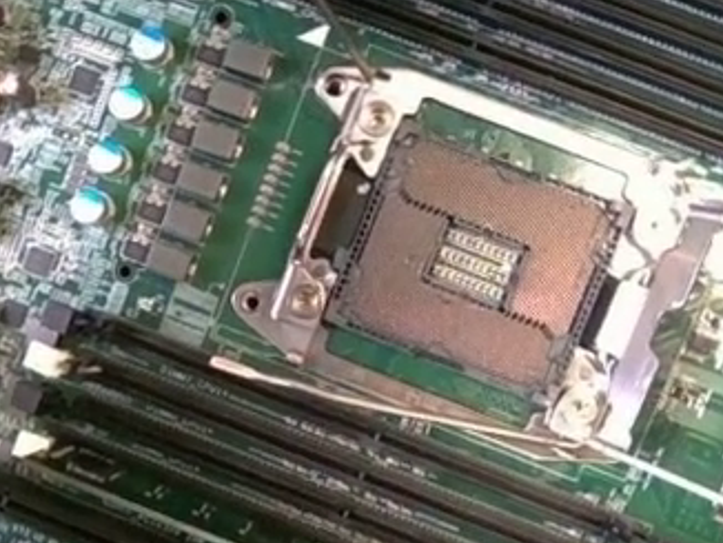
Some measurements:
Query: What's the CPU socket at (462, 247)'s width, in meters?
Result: 0.058 m
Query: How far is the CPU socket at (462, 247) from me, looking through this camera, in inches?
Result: 8.3 in
